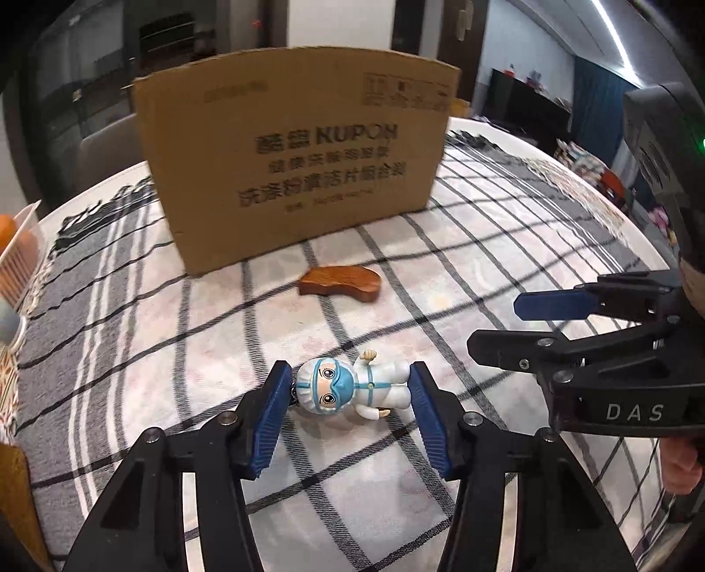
In the actual world, the surface at <149, 349> is how far from the surface at <481, 340>?
Options: 9 cm | 20 cm | 13 cm | 31 cm
=> 20 cm
Which is nearest the camera out of the surface at <449, 519> and the surface at <462, 308>?
Options: the surface at <449, 519> | the surface at <462, 308>
=> the surface at <449, 519>
Does the surface at <481, 340> or the surface at <149, 349> sit farther from the camera?
Options: the surface at <149, 349> | the surface at <481, 340>
=> the surface at <149, 349>
Depth of the surface at <372, 517> from the viewer?
Options: 10 cm | 5 cm
=> 10 cm
Let me know the depth of the surface at <236, 248>.
Options: 5 cm | 2 cm | 19 cm | 9 cm
=> 19 cm
